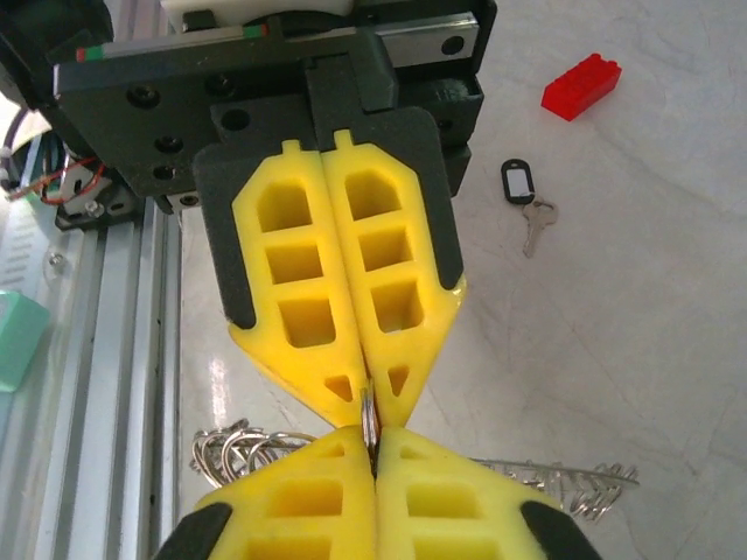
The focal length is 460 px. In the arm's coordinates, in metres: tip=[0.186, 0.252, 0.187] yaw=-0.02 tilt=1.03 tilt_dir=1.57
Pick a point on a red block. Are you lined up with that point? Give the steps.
Red block: at (590, 81)
Going straight down, the gripper lands at: (389, 529)
Offset right in the image ≈ 0.179 m
Offset up in the image ≈ 0.330 m
Image right, in the arm's axes = (cos(yaw), sin(yaw)) = (cos(-0.02), sin(-0.02)) = (1.000, -0.020)
Image up, in the arm's axes = (-sin(yaw), cos(yaw)) = (0.020, 1.000)
Move = offset right × image right + offset up × image up = 0.179 × (1.000, -0.020) + 0.330 × (0.020, 1.000) = (0.186, 0.326) m
Target = tip + move = (0.186, 0.252) + (0.186, 0.326) = (0.372, 0.578) m
Distance to move = √(0.186² + 0.326²) = 0.375 m
Lined up (within 0.02 m)? 0.375 ≥ 0.02, so no
